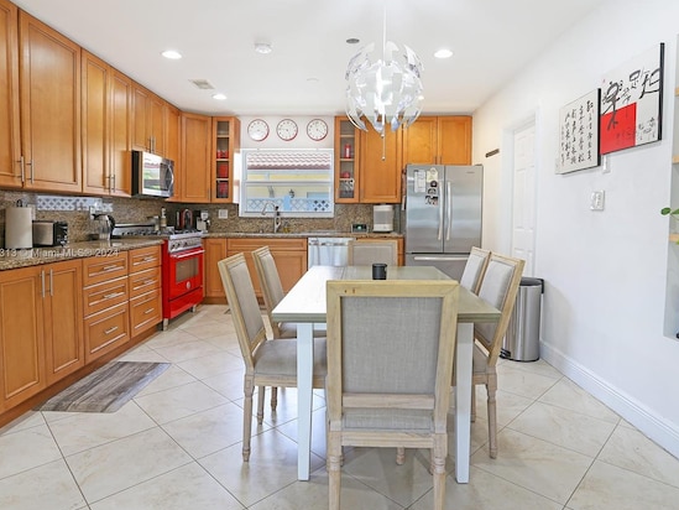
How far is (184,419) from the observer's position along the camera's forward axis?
249 centimetres

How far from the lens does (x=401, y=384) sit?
1469 mm

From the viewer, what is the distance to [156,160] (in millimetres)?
4555

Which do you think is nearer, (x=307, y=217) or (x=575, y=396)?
(x=575, y=396)

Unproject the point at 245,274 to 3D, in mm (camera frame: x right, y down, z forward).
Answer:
(-476, 97, 2234)

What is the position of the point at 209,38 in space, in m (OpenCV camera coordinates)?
(-0.96, -1.61, 3.27)

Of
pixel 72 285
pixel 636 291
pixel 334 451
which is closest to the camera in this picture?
pixel 334 451

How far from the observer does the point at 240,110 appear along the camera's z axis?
5481 millimetres

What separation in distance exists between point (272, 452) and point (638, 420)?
1.92 m

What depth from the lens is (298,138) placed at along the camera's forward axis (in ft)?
18.9

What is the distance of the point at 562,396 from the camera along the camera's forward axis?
2.70 metres

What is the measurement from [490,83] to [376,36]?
1.58m

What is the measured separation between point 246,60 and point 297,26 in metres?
0.82

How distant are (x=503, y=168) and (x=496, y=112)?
627mm

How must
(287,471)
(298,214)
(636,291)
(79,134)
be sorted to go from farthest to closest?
(298,214) → (79,134) → (636,291) → (287,471)

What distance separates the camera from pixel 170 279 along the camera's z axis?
439 centimetres

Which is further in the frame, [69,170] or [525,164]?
[525,164]

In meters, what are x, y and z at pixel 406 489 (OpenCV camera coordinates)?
(0.28, 0.98, 1.81)

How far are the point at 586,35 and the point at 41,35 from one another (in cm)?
363

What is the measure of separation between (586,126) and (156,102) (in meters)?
4.18

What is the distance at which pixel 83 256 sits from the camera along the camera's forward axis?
300cm

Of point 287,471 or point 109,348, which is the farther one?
point 109,348

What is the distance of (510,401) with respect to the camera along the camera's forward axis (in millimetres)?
2637
